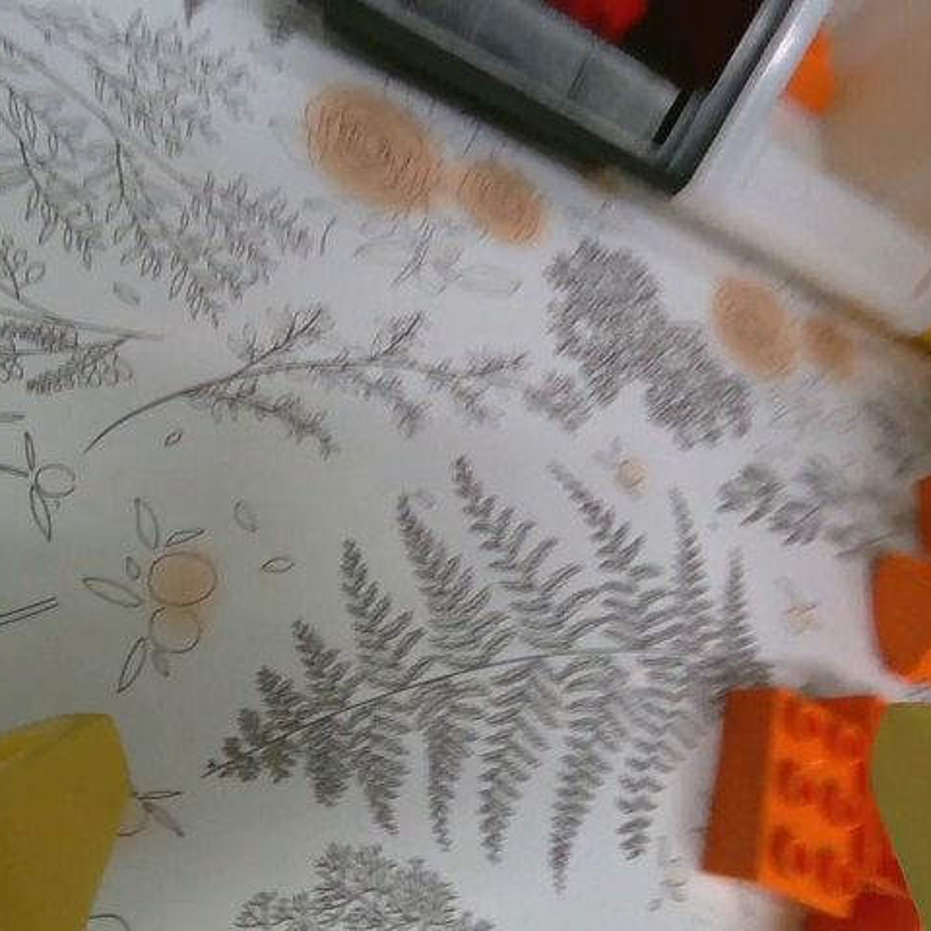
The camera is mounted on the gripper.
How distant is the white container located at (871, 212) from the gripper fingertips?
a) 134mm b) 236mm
b) 236mm

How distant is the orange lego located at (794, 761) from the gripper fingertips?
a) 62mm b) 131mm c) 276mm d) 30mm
b) 131mm

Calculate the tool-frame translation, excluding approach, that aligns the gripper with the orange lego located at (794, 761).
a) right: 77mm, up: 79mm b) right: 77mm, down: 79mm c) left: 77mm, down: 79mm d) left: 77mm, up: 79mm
b) right: 77mm, down: 79mm

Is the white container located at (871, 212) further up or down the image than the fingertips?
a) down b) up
b) up

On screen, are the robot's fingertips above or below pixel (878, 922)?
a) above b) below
a) above

